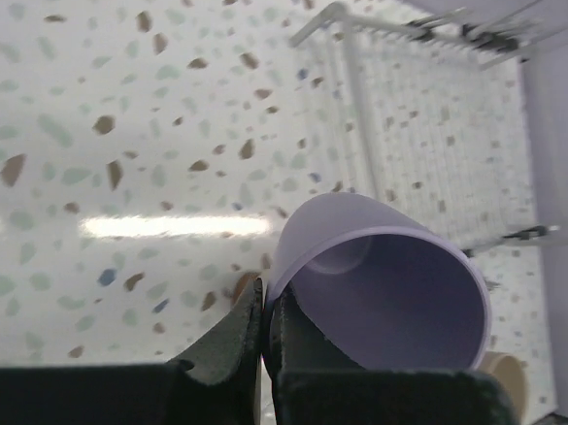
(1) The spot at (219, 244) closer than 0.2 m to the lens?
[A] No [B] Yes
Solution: A
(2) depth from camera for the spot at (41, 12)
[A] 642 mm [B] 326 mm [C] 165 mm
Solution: B
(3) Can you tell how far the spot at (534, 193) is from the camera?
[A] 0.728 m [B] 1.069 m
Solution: A
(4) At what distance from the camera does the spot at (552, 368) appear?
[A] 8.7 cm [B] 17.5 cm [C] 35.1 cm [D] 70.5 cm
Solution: D
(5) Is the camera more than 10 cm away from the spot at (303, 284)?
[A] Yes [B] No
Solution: A
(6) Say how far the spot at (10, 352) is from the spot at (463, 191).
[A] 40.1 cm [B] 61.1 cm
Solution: B
